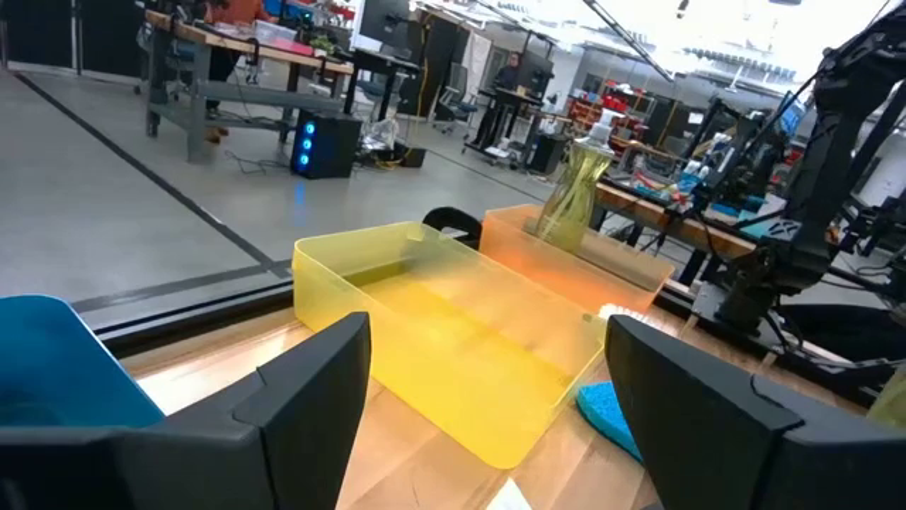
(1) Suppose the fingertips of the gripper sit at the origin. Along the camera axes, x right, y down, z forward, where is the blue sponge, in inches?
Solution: (4.5, 4.2, 11.2)
